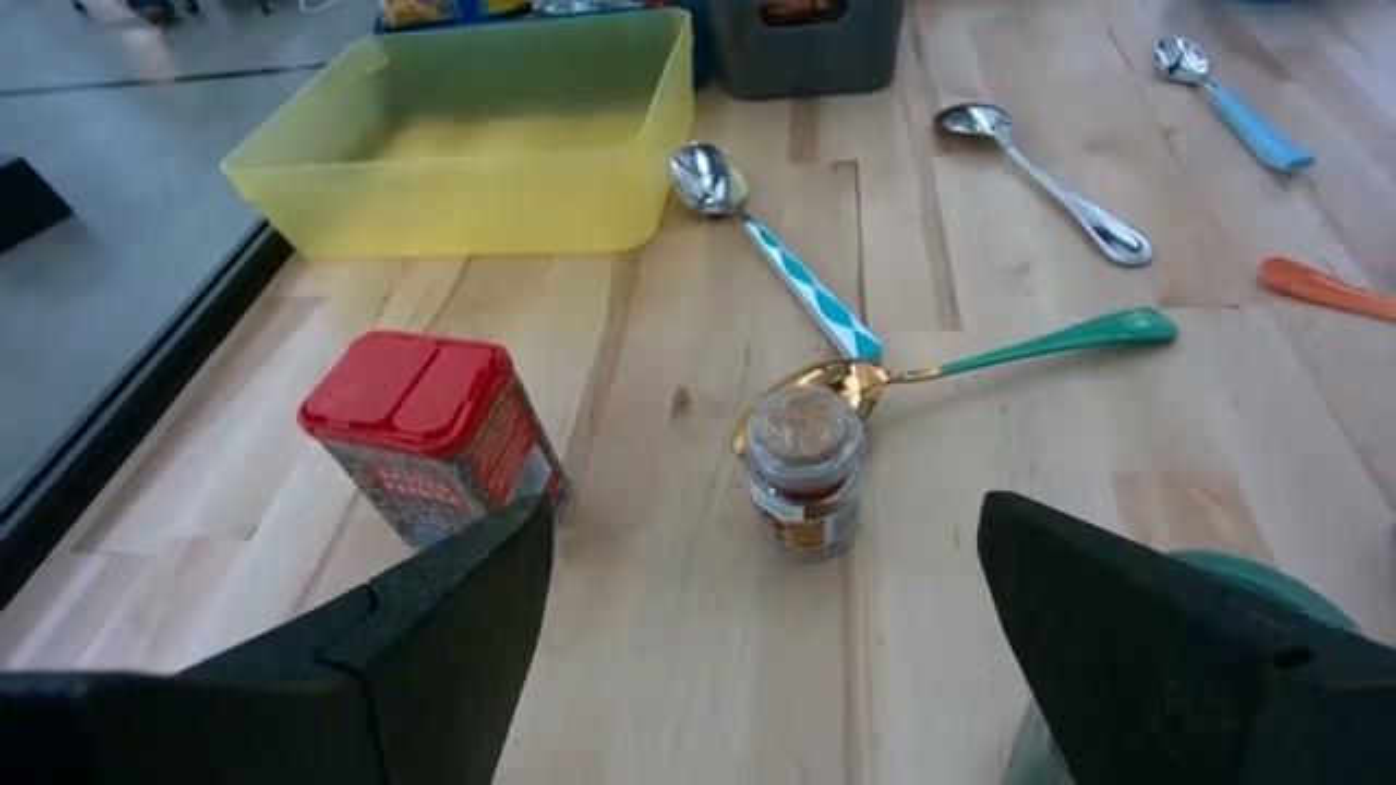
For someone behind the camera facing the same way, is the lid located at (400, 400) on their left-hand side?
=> yes
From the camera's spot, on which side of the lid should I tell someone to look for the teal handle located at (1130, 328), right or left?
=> right
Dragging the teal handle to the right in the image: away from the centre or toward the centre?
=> away from the centre
